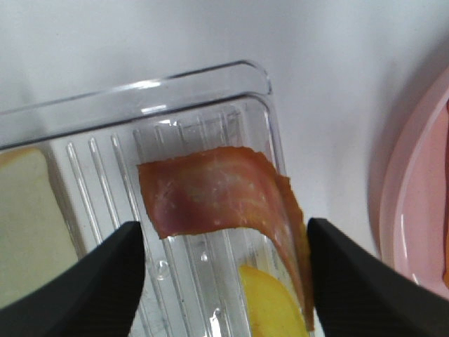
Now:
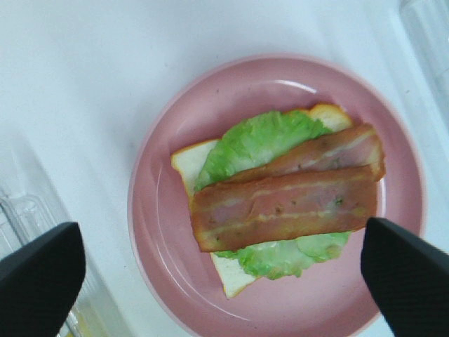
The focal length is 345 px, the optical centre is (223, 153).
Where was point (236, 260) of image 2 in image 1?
out of view
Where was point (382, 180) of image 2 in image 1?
out of view
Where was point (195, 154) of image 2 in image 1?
out of view
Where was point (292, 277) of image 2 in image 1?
out of view
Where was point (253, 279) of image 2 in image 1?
out of view
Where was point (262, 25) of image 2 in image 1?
out of view
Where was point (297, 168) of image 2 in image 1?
out of view
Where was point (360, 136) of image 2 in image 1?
out of view
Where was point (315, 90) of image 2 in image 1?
out of view
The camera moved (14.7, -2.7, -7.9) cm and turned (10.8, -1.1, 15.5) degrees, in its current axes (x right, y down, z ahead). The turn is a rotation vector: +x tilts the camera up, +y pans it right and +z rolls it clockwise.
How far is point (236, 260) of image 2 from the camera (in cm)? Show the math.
Same point in image 1: out of view, so can't triangulate
Depth ≈ 24.4 cm
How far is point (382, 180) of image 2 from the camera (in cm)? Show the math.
Same point in image 1: out of view, so can't triangulate
Depth ≈ 26.0 cm
